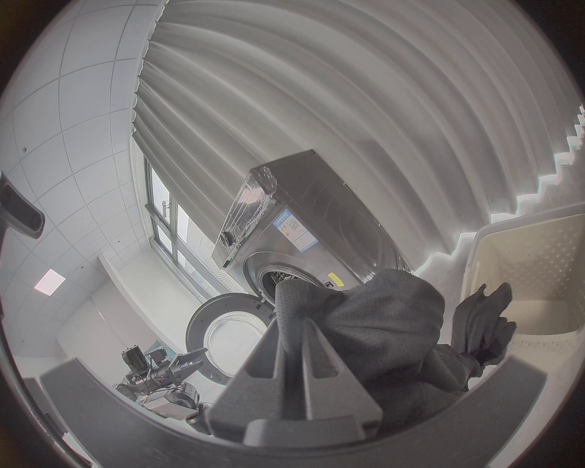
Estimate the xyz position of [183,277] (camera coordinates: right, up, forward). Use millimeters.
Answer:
(-2684, -1063, 3344)

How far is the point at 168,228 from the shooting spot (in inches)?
99.16

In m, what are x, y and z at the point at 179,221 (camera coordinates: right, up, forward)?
(-1.852, 0.200, 2.235)

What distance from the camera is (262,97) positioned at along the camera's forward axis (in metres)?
0.585

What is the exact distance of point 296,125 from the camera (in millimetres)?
610

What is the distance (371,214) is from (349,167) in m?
0.229

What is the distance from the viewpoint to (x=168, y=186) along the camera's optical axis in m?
1.283

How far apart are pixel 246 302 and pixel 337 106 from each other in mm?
902

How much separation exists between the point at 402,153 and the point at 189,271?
4.299 metres

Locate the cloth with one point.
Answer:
(378, 329)

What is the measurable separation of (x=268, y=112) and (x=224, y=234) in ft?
1.886

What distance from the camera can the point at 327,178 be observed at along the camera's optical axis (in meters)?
0.570

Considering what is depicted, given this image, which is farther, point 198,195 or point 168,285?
point 168,285

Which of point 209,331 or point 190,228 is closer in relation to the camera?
point 209,331

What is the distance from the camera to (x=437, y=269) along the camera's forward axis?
1.985ft

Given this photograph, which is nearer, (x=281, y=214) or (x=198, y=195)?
(x=281, y=214)

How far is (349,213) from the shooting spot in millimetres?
523

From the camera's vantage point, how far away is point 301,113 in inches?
23.58
